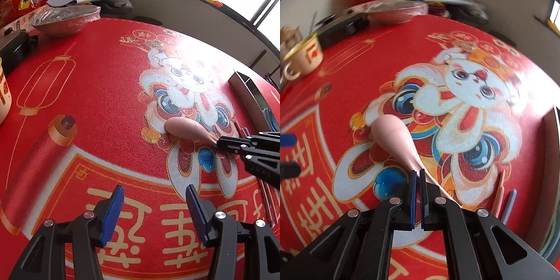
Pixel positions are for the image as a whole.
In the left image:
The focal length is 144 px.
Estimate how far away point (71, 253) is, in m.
0.106
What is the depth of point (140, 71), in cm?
23.7
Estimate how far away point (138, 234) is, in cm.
13.8
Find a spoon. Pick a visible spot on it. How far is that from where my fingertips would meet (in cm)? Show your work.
Where the fingertips would meet: at (153, 188), depth ≈ 13.1 cm
Spoon: at (185, 129), depth ≈ 19.3 cm
Ahead = object depth − fingertip depth = 19.3 − 13.1 = 6.2 cm
Right of the fingertips ≈ 4.4 cm
Down from the fingertips ≈ -6.3 cm
Distance = √(ahead² + right² + down²) = √(6.2² + 4.4² + (-6.3)²) = 9.9 cm
